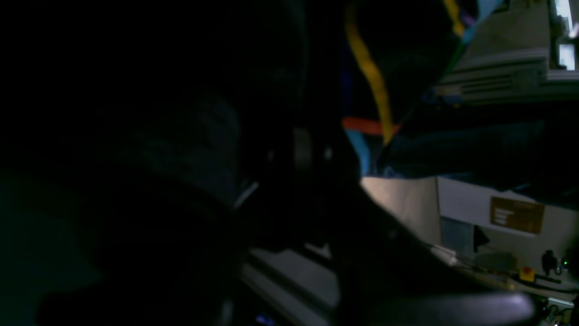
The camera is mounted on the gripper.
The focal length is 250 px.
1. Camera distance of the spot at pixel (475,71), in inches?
Looks like 27.6 in.
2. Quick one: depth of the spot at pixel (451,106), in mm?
Estimated at 796 mm.
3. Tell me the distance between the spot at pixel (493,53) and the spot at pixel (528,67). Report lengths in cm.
8.8 cm or so.
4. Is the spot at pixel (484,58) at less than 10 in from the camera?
No.
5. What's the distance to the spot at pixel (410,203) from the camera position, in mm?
Looks like 2312 mm.
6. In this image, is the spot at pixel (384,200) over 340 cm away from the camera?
No.
